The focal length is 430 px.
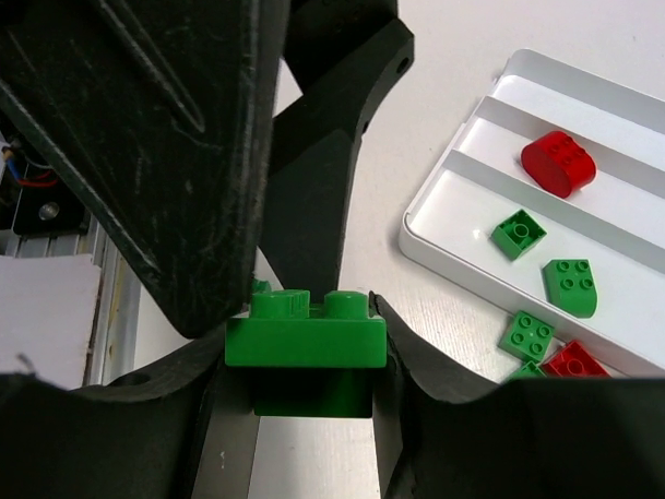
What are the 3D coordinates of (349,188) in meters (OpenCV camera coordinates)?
(0.007, -0.024, 0.169)

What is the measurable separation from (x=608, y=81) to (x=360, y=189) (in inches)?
10.94

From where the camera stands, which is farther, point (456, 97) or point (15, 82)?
point (456, 97)

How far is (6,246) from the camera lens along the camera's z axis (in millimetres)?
425

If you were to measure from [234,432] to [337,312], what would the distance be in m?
0.037

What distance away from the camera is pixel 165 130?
0.076 meters

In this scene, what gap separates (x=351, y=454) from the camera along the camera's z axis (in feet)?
1.086

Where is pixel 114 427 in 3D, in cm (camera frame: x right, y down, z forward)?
(-2.4, 2.0, 4.7)

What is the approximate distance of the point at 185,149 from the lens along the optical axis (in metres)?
0.075

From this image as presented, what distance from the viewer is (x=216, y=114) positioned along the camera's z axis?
2.93 inches

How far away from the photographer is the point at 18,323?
1.266 feet

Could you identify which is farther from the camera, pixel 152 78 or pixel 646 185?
pixel 646 185

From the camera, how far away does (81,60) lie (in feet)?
0.261

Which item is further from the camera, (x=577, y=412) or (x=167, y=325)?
(x=167, y=325)

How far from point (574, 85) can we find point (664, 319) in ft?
0.843

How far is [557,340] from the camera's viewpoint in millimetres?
360

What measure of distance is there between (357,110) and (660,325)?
13.83 inches
